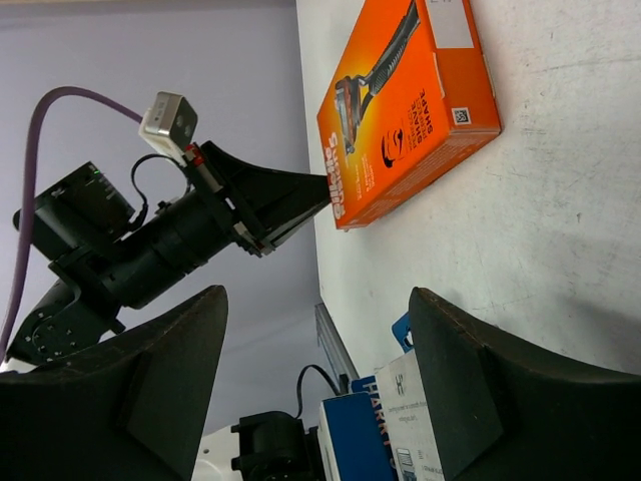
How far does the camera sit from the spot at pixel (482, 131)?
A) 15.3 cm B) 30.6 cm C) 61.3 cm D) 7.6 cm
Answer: A) 15.3 cm
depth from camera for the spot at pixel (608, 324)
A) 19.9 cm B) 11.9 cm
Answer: B) 11.9 cm
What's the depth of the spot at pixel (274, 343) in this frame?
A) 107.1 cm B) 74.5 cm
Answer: B) 74.5 cm
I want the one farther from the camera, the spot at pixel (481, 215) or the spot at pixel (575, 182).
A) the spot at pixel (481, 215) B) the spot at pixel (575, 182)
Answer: A) the spot at pixel (481, 215)
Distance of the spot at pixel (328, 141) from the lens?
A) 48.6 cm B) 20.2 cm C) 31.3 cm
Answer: C) 31.3 cm
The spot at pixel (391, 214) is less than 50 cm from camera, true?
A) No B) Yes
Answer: B) Yes
